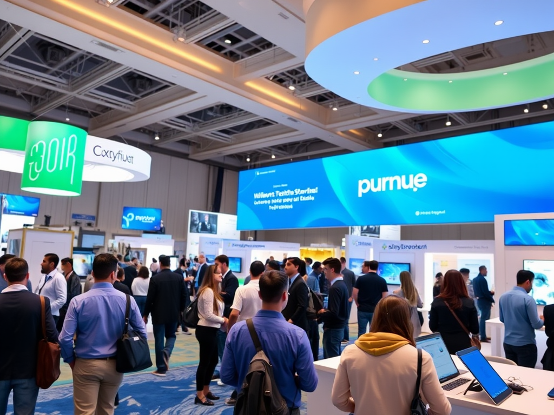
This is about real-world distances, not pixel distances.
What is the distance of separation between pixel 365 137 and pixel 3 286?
12.6 m

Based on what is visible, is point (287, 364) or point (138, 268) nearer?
point (287, 364)

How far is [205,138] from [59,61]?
24.5 ft

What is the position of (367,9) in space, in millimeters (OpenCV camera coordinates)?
(660, -1449, 3479)

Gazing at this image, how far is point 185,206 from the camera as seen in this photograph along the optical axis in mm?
19469

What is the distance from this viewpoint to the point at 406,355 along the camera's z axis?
1896 millimetres

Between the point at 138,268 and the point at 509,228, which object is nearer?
the point at 509,228

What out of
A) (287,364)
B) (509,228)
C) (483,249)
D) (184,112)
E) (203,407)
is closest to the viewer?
(287,364)

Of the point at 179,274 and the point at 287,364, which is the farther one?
the point at 179,274

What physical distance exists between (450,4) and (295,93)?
8.65 meters

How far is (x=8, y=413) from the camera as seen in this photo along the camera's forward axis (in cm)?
391

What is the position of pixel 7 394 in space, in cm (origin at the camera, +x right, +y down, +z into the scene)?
(-156, 108, 275)

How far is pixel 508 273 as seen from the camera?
21.4 feet

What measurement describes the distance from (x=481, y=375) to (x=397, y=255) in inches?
332

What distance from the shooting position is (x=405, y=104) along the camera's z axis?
5.62 m

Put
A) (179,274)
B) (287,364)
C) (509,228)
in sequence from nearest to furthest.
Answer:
(287,364) → (179,274) → (509,228)

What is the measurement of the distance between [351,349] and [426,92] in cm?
447

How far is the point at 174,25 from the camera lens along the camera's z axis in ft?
32.0

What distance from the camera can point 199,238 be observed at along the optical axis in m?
14.2

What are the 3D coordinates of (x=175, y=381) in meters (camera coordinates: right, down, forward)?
(-1.12, 1.92, 5.23)

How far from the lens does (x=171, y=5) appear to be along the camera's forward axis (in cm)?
899

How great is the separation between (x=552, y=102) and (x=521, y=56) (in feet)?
10.9

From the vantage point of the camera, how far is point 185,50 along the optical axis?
383 inches
